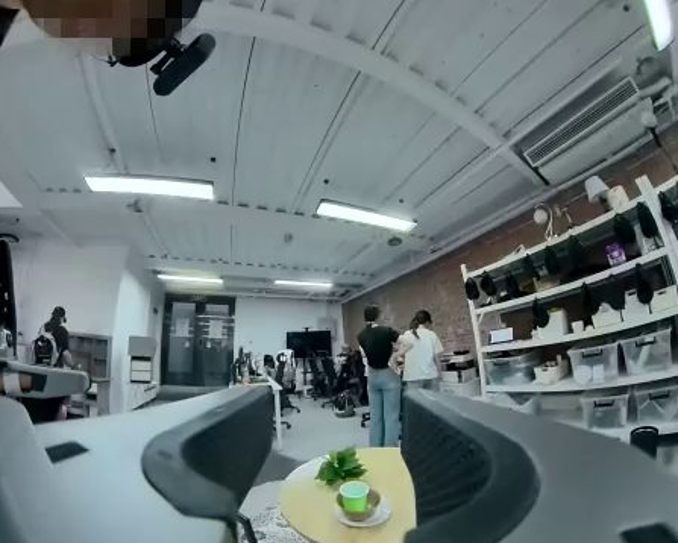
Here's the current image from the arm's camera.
Tell me the distance from the viewpoint to the point at 499,166. (Unit: m)
Answer: 2.1 m
Checking: how far is the point at 389,82 from my camera right now (m)?
Answer: 1.2 m
Estimate the camera's range to the point at 194,299. (Unit: m)
Answer: 5.2 m
From the point at 469,290, how far is the point at 499,166 (m)?
Answer: 1.5 m
depth from camera for the point at 304,234
(Unit: m)
Answer: 3.5 m
How long would a straight line from the point at 389,82 to the point at 304,234 be (m)?
Answer: 2.5 m
please estimate depth for the point at 219,354
(Unit: m)
Answer: 5.0 m
